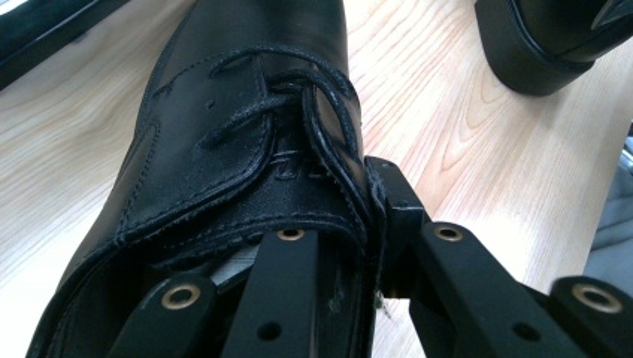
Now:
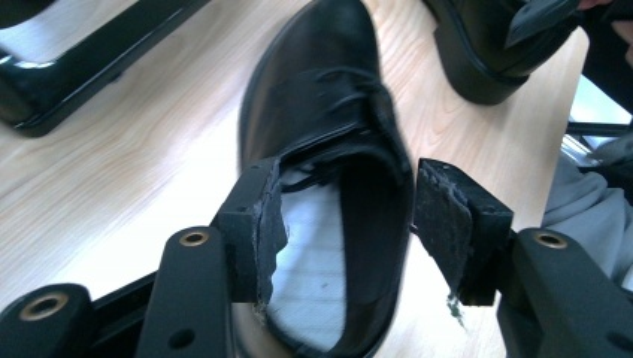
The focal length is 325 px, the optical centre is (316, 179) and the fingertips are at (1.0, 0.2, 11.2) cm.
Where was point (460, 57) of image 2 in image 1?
[508, 34]
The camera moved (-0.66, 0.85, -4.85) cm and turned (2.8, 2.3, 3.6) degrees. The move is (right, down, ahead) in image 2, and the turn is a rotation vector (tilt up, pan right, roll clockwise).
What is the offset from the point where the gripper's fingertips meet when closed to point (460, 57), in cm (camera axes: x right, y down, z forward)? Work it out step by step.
In image 1: (508, 34)
Lens distortion: small
With the camera's turn undone = (508, 34) rotated by (-2.8, -2.3, -3.6) degrees = (479, 45)
Parallax in x = 479 − 460 = 19 px
Pixels from centre = 479 − 316 = 163 px
Depth = (focal length × move right − pixels from centre × move ahead) ÷ parallax = (325 × (-0.66) − 163 × (-4.85)) ÷ 19 = (-214.5 − (-790.55)) ÷ 19 = 576.05 ÷ 19 = 30.3 cm
Right of the camera ≈ 13.6 cm
Down from the camera ≈ -11.5 cm
From the fingertips = (right, down, depth) − fingertips = (13.6, -11.5, 30.3) − (1.0, 0.2, 11.2) = (12.6, -11.7, 19.1) cm
Would closing now pinch that exact spot? no
